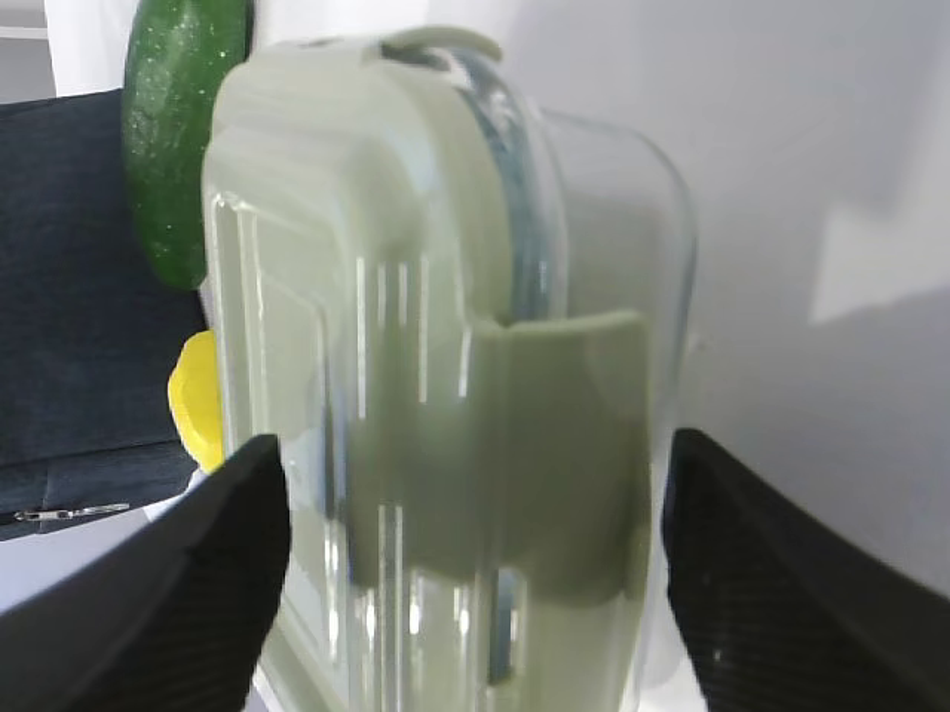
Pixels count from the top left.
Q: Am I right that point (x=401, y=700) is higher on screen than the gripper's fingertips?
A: No.
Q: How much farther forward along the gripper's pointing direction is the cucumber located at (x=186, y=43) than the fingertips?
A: About 19.3 centimeters.
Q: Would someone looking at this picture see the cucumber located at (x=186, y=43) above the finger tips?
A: Yes.
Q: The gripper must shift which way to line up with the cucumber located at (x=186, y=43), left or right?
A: Left.
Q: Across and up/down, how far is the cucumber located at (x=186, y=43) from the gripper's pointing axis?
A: Left: 10.1 centimeters and up: 5.7 centimeters.
